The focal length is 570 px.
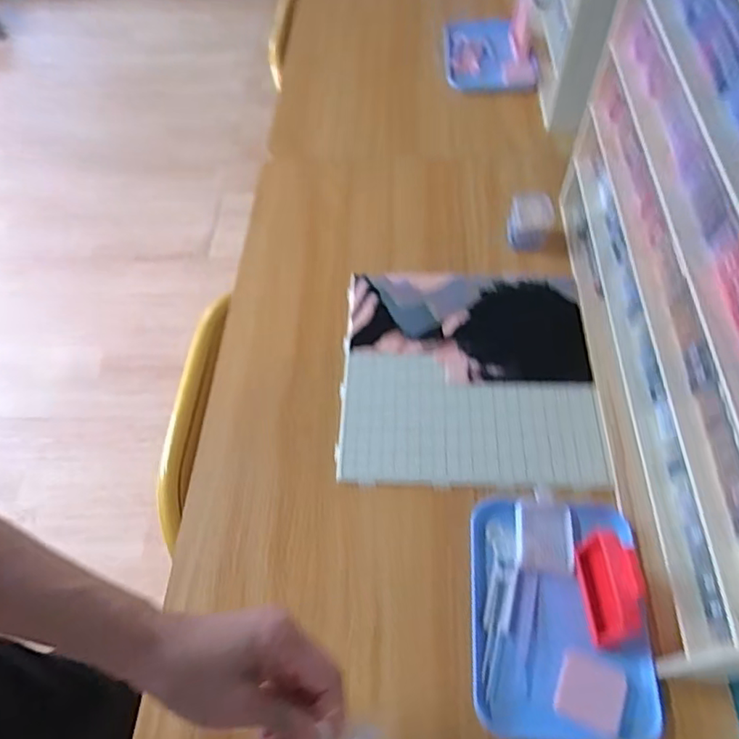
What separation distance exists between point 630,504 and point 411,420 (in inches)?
9.04

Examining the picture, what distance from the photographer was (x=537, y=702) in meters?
0.471

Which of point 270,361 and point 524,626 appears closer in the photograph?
point 524,626

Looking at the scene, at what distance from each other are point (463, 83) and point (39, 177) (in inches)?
66.14

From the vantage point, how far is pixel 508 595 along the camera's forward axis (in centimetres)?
51.9

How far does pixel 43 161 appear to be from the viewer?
6.717 feet

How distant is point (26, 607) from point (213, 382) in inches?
14.72

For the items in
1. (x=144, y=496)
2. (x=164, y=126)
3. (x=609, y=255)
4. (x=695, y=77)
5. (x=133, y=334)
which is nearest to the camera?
(x=695, y=77)

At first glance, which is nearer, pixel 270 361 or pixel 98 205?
pixel 270 361

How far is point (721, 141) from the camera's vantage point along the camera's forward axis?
1.346ft

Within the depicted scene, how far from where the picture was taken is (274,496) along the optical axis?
0.595 metres

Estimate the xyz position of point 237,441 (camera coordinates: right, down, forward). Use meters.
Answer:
(-0.148, 0.081, 0.643)

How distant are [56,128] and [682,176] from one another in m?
2.321

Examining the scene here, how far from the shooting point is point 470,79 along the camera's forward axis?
0.962m

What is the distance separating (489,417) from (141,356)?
4.088ft

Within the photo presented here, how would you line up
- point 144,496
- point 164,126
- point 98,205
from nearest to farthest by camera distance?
1. point 144,496
2. point 98,205
3. point 164,126

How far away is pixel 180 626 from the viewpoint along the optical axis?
0.342 metres

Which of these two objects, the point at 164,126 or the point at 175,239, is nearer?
the point at 175,239

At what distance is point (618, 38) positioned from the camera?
0.589 m

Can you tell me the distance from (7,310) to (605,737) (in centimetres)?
188.2

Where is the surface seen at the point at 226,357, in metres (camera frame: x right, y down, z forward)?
(-0.175, -0.015, 0.703)

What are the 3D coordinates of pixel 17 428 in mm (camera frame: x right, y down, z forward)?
(-909, 153, 1483)

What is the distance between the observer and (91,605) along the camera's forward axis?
334 mm
